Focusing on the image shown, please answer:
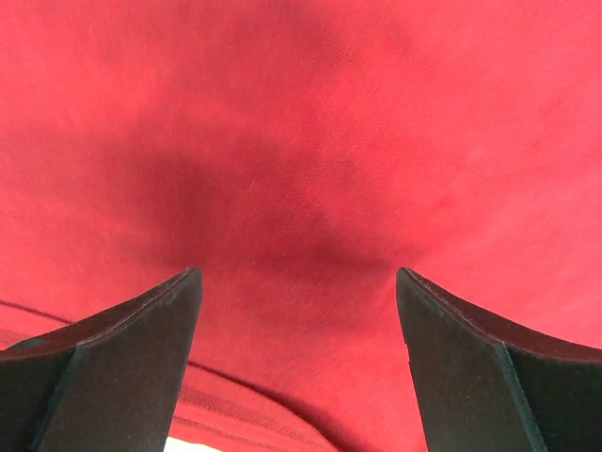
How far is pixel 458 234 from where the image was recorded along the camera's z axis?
0.503 feet

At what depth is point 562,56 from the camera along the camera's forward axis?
0.394ft

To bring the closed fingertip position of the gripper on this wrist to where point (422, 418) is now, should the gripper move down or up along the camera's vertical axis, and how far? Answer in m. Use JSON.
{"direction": "down", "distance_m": 0.042}

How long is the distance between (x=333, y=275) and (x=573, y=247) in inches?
4.02

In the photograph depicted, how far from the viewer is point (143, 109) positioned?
0.13 m

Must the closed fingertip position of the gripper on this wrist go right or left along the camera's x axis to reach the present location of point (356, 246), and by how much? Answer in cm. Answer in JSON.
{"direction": "right", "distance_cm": 2.5}

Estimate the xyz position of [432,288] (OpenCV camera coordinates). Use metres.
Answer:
(0.042, 0.019, 0.118)

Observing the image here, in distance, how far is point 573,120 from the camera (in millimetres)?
129

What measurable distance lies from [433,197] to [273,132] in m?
0.07

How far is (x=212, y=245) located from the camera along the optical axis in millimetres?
158

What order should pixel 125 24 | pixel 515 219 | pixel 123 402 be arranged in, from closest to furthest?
pixel 123 402 < pixel 125 24 < pixel 515 219

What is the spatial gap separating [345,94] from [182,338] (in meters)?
0.10

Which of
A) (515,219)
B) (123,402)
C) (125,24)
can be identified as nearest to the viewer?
(123,402)

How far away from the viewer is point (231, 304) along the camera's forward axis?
174mm

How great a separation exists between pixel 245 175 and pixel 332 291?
0.07m

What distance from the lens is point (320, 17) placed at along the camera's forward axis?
0.382ft

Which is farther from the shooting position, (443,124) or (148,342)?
(443,124)

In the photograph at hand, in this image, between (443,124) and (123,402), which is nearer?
(123,402)

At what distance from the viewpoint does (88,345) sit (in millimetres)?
73

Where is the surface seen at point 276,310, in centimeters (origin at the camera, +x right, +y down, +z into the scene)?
(-1.2, 3.8, 17.5)

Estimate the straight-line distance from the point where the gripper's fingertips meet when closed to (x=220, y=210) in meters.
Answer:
0.04

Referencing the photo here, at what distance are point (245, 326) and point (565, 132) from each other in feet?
0.51

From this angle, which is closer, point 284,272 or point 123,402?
point 123,402

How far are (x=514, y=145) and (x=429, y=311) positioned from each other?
7.3 cm

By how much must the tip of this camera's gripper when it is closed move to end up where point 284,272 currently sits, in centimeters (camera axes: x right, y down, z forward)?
(-0.6, 0.0, 1.5)

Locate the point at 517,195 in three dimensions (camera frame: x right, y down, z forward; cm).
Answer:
(8.5, -1.4, 14.4)

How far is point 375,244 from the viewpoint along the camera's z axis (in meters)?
0.16
